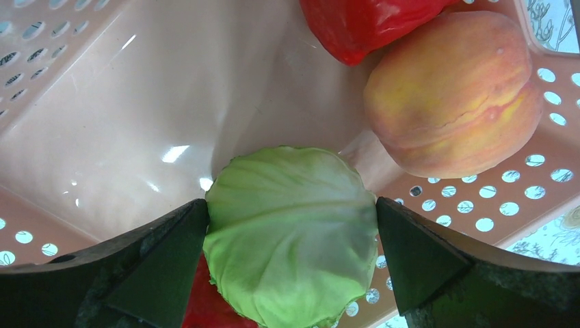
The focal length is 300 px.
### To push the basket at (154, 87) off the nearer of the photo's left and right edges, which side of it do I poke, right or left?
right

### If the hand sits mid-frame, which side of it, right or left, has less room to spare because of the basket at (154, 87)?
left

